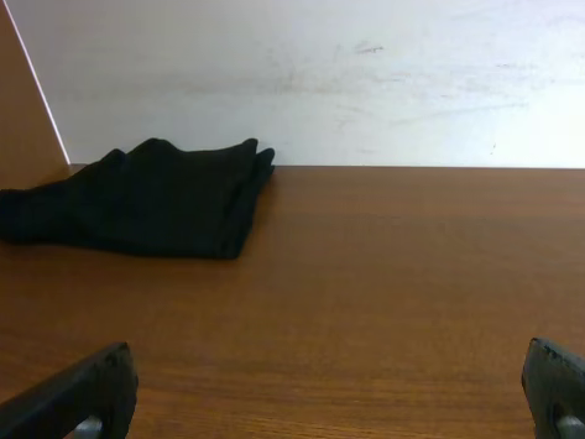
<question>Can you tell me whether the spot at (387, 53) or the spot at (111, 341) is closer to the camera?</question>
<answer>the spot at (111, 341)</answer>
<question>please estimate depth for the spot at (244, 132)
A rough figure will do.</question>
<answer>approx. 0.64 metres</answer>
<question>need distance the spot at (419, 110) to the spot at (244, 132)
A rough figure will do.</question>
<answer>approx. 0.27 metres</answer>
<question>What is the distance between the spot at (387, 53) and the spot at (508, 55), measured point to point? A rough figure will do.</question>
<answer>approx. 0.16 metres</answer>
